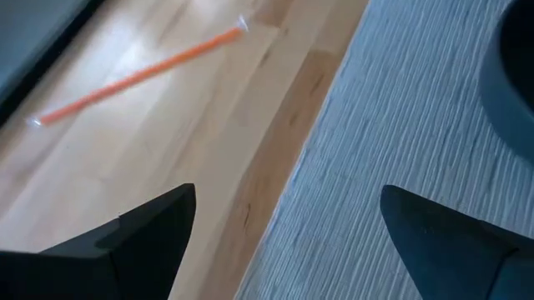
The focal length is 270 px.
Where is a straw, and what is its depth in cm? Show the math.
Location: (137, 74)
Edges: (38, 125), (245, 25)
Size in the image = sqrt((245 - 38)^2 + (125 - 25)^2) = 230 px
True size ≈ 27.7 cm
Depth = focal length * true size / size in the image = 270 * 27.7 / 230 = 32.5 cm
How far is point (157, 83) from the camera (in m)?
0.309
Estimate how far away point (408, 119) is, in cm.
23.3
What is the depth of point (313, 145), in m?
0.242
